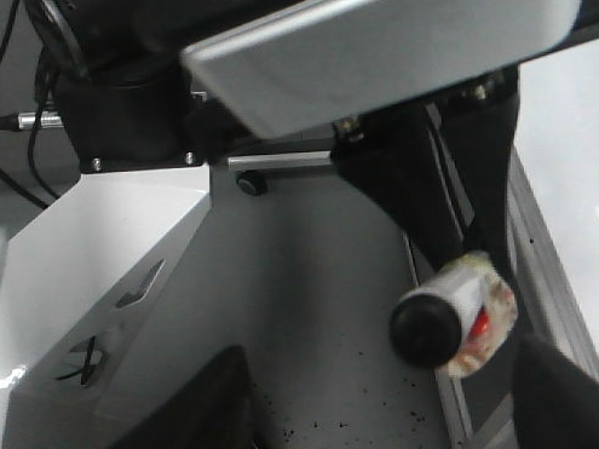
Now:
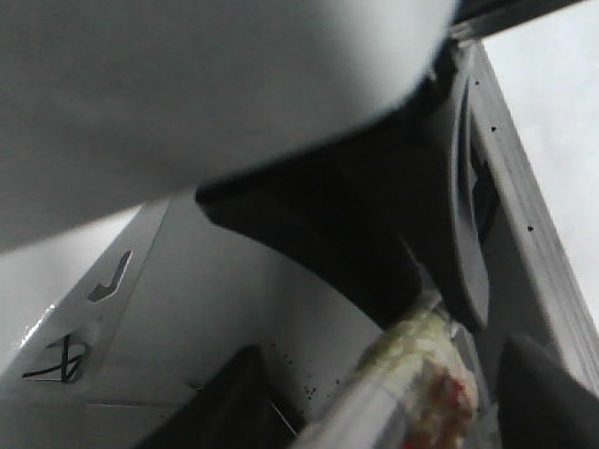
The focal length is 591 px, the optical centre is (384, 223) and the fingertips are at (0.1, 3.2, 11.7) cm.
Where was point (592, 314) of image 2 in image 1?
[581, 310]
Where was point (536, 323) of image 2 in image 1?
[537, 318]
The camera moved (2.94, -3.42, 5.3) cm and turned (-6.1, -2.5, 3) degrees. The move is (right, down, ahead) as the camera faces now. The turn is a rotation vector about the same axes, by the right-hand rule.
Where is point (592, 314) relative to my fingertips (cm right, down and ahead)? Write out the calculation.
In image 1: (581, 310)
Lens distortion: small
Without the rotation = (581, 310) rotated by (6.1, 2.5, -3) degrees = (611, 236)
Disparity in y = 236 - 314 = -78 px
Pixels from centre = 236 - 223 = 13 px
Depth = (focal length × move down - pixels from centre × move ahead) / disparity = (591 × (-3.42) - 13 × 5.3) / (-78) = (-2021.22 - 68.9) / (-78) = -2090.12 / (-78) = 26.8 cm
Right of the camera = (x - centre x) × depth / focal length = (592 - 384) × 26.8 / 591 = 9.4 cm
Down from the camera = (y - centre y) × depth / focal length = (314 - 223) × 26.8 / 591 = 4.1 cm
From the fingertips = (right, down, depth) - fingertips = (9.4, 4.1, 26.8) - (0.1, 3.2, 11.7) = (9.3, 0.9, 15.1) cm
Would closing now pinch that exact spot? no
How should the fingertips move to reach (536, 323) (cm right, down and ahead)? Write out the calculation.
In image 1: (537, 318)
Lens distortion: small
Without the rotation = (537, 318) rotated by (6.1, 2.5, -3) degrees = (566, 246)
Disparity in y = 246 - 323 = -77 px
Pixels from centre = 246 - 223 = 23 px
Depth = (focal length × move down - pixels from centre × move ahead) / disparity = (591 × (-3.42) - 23 × 5.3) / (-77) = (-2021.22 - 121.9) / (-77) = -2143.12 / (-77) = 27.8 cm
Right of the camera = (x - centre x) × depth / focal length = (536 - 384) × 27.8 / 591 = 7.1 cm
Down from the camera = (y - centre y) × depth / focal length = (323 - 223) × 27.8 / 591 = 4.7 cm
From the fingertips = (right, down, depth) - fingertips = (7.1, 4.7, 27.8) - (0.1, 3.2, 11.7) = (7.0, 1.5, 16.1) cm
Would closing now pinch that exact spot? no
